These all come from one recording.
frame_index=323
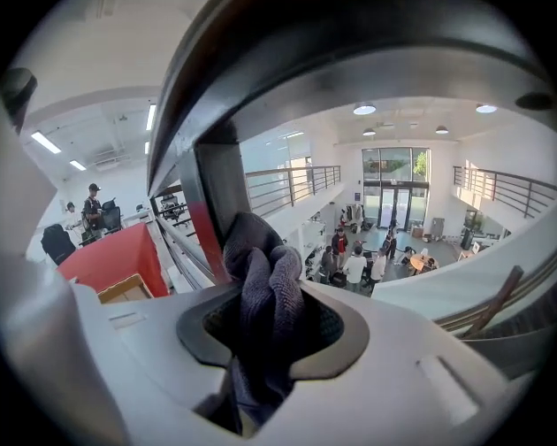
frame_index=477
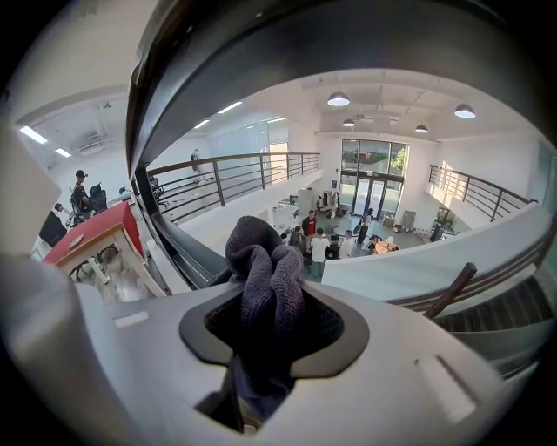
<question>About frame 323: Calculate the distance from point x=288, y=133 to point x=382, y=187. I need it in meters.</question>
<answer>5.16 m.</answer>
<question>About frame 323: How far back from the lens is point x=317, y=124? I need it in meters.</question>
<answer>4.01 m.</answer>
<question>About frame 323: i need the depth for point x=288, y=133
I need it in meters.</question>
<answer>4.40 m.</answer>
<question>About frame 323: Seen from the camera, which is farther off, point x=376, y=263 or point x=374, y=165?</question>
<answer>Point x=374, y=165.</answer>
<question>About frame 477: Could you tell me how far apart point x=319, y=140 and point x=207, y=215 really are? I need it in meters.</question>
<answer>6.60 m.</answer>
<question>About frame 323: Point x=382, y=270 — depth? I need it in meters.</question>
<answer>2.95 m.</answer>
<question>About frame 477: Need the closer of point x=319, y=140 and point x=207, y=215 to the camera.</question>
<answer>Point x=207, y=215.</answer>
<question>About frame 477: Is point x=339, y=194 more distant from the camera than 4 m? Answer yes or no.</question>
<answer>Yes.</answer>
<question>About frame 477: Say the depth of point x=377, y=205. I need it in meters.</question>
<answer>6.01 m.</answer>
